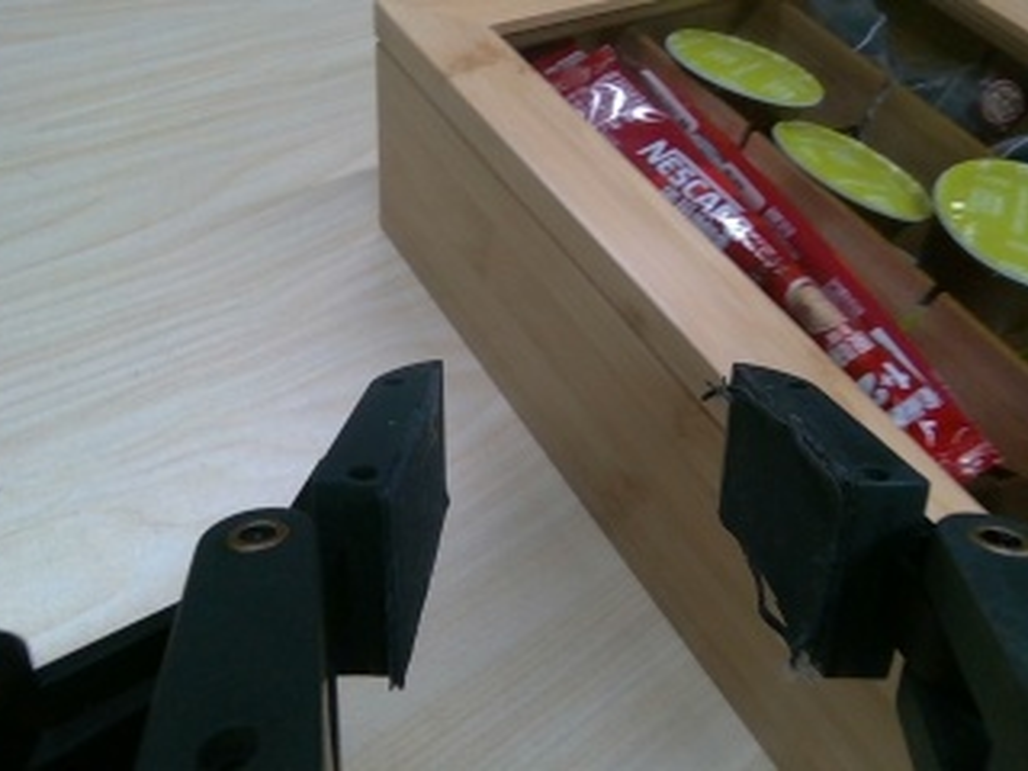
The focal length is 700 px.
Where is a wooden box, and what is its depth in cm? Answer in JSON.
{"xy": [602, 313], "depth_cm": 16.0}
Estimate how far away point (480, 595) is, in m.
0.190
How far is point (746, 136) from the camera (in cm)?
20.5
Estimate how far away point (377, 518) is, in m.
0.074
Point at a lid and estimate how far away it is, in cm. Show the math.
Location: (743, 69)
Opposite edges: (665, 42), (821, 93)
Size in the image = √((821 - 665)² + (93 - 42)²) = 164 px
Physical size ≈ 5.3 cm
Depth = focal length × physical size / size in the image = 700 × 5.3 / 164 = 22.6 cm
